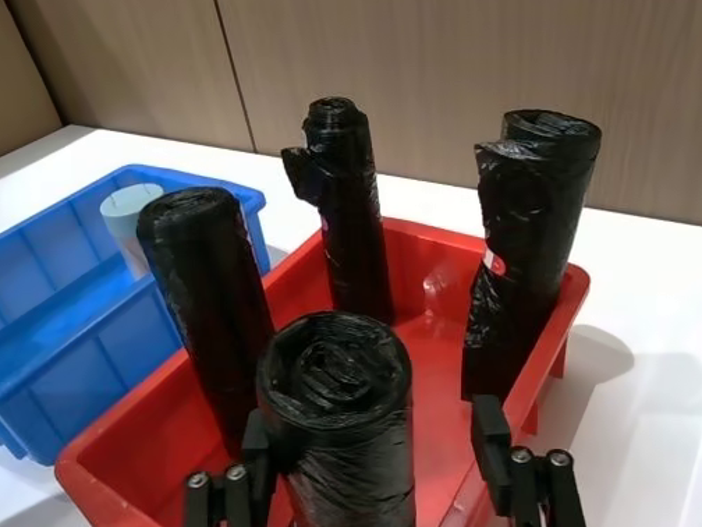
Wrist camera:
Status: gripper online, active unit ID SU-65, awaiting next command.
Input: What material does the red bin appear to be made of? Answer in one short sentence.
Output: The red bin appears to be made of plastic.
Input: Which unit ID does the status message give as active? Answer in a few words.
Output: Unit ID SU-65
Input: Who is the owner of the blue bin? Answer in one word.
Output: Unknown
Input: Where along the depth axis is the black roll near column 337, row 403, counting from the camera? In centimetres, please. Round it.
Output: ~16 cm.
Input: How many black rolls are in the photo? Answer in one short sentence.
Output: There are four black rolls.
